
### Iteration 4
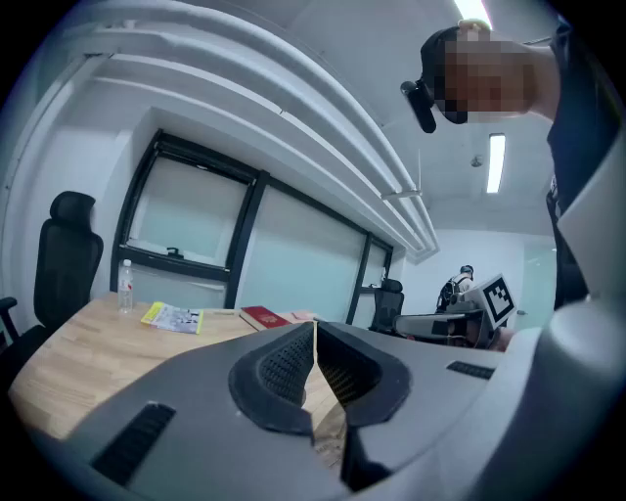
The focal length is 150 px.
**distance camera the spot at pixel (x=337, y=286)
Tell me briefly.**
Depth: 1.99 meters.

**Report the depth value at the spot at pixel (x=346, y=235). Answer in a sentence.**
The depth is 2.03 meters.


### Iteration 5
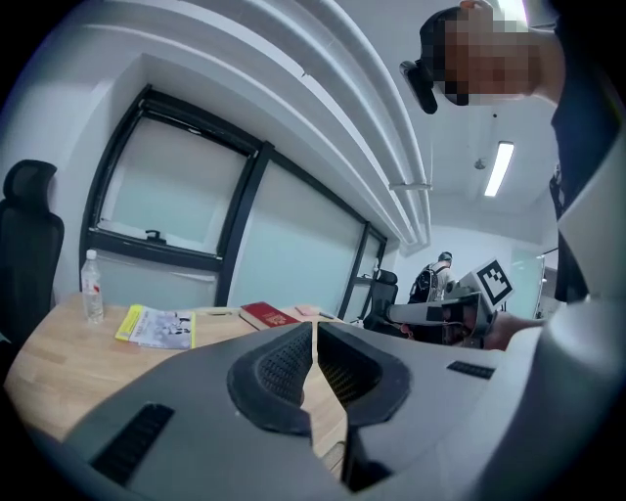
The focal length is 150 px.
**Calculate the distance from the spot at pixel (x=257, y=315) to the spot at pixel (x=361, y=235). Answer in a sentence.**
The distance is about 1.95 meters.

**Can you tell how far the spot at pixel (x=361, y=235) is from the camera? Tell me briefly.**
About 2.22 meters.

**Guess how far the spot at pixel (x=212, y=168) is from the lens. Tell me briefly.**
Close to 0.77 meters.

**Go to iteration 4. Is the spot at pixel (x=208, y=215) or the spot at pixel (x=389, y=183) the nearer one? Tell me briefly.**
Looks like the spot at pixel (x=208, y=215).

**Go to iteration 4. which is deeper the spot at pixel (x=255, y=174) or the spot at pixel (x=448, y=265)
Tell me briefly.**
Probably the spot at pixel (x=448, y=265).

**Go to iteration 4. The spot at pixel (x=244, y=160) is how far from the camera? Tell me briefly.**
1.04 meters, roughly.

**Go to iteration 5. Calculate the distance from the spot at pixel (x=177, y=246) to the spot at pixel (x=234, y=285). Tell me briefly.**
~0.51 meters

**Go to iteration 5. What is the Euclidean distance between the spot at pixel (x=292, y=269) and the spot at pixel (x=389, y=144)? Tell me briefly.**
Around 1.35 meters.

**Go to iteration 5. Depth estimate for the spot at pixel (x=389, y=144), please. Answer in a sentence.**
It's roughly 0.89 meters from the lens.

